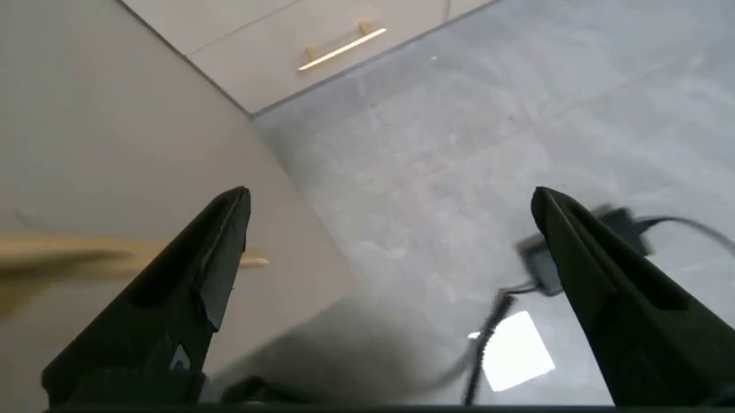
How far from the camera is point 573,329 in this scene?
2.255ft

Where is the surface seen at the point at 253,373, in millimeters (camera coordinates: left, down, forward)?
(227, 344, 763)

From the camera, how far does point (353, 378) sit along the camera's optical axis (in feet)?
2.402

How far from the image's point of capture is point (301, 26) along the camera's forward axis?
1.790 ft

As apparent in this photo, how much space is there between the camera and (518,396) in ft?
2.237

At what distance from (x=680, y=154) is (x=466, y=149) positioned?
400 millimetres

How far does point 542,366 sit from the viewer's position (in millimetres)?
680

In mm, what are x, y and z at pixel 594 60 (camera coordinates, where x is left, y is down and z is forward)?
(-477, -300, 779)

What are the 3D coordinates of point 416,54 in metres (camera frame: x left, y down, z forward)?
(-0.112, -0.327, 0.823)

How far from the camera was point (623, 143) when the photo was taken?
737 mm

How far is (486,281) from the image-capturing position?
72.0 cm

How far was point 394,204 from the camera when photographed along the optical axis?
0.773m

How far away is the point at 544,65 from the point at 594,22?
5.55 inches

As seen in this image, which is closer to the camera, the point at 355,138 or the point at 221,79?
the point at 221,79

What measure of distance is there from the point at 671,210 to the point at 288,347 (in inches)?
30.56

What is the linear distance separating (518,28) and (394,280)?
60.0cm

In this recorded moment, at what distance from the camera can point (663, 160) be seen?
71.8 cm

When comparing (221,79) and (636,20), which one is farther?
(636,20)

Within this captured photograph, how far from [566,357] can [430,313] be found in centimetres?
25.5

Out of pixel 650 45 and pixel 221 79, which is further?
pixel 650 45

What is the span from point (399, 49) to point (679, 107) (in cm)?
57.6
